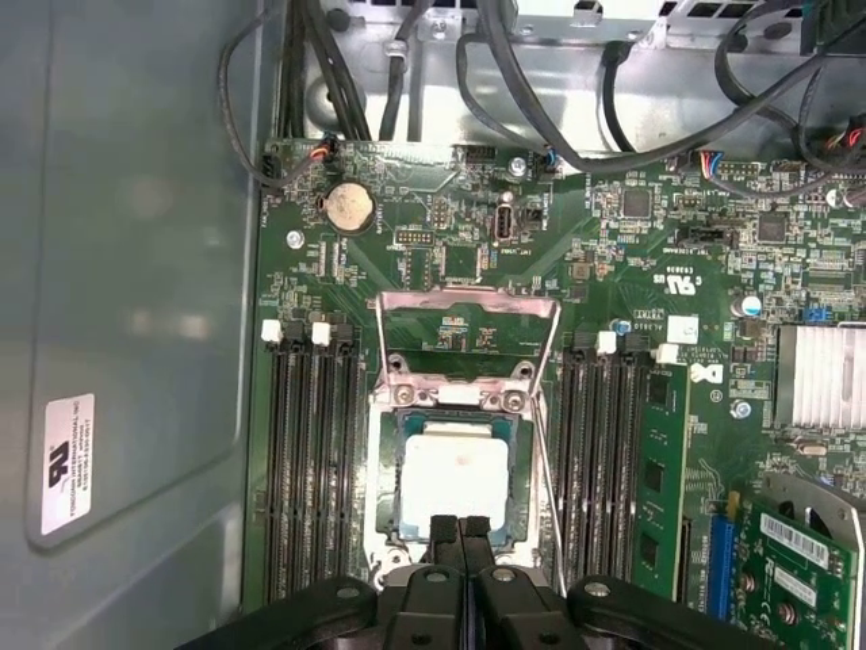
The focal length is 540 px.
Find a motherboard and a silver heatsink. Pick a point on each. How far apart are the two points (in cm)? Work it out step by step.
Motherboard: pixel (585, 359), depth ≈ 22.4 cm
Silver heatsink: pixel (822, 359), depth ≈ 21.5 cm
Gap in the image plane ≈ 9.4 cm
Depth gap = 22.4 - 21.5 = 0.9 cm
Straight-line distance = √(gap in the image plane² + depth gap²) = √(9.4² + 0.9²) = 9.4 cm
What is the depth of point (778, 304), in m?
0.227
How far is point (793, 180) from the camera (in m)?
0.228
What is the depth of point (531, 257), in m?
0.231
